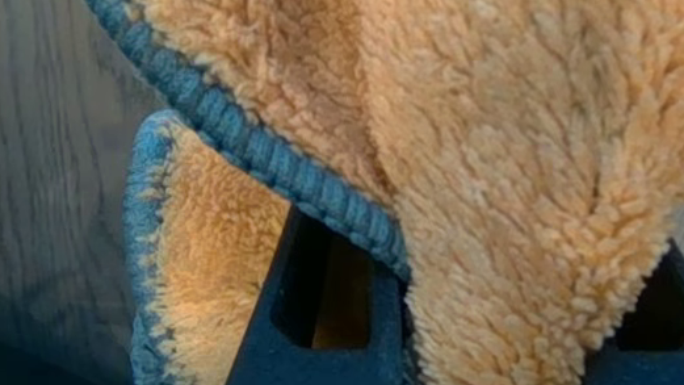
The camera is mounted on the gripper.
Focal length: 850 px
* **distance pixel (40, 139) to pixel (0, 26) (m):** 0.07
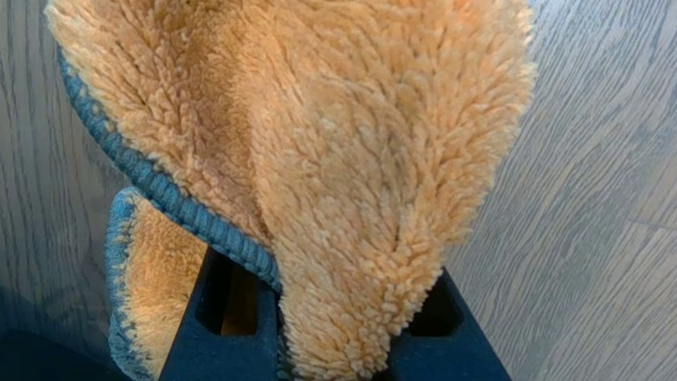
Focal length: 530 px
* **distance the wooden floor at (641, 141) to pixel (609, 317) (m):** 0.19
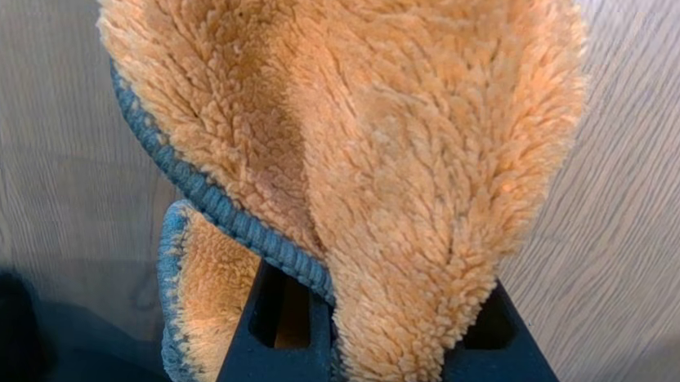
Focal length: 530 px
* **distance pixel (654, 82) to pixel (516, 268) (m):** 0.19
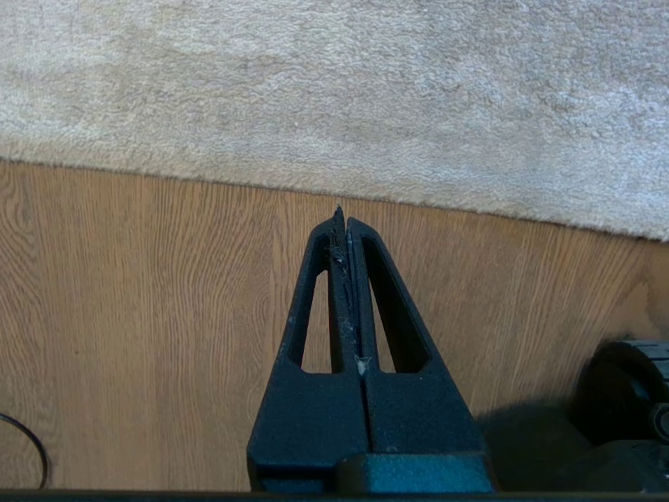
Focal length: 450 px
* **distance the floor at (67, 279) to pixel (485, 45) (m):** 0.49
